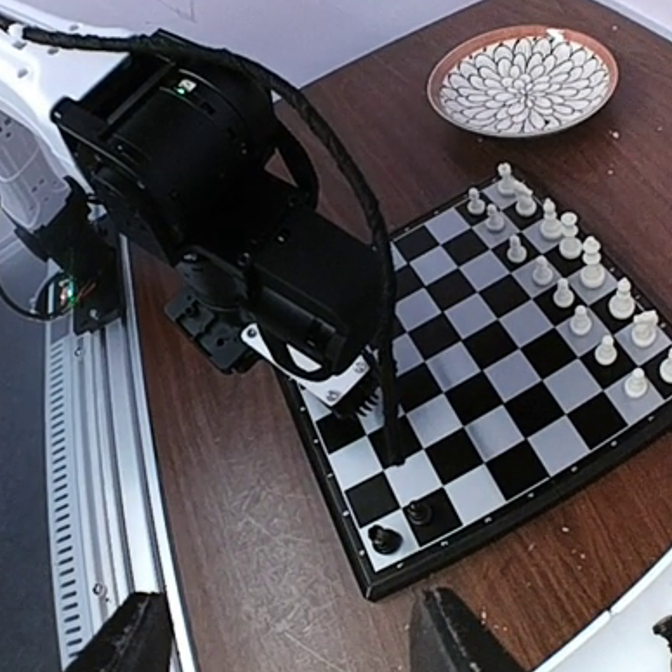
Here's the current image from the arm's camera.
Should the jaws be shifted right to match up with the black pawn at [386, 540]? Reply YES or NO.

YES

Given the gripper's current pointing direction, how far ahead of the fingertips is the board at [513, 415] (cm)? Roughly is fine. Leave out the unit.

25

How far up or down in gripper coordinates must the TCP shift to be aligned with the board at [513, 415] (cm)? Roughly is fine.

13 down

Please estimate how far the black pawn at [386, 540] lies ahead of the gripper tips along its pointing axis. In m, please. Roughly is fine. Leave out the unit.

0.20

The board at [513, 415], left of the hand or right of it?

right

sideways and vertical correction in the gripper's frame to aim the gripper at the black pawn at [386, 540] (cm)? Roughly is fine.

7 to the right and 19 down

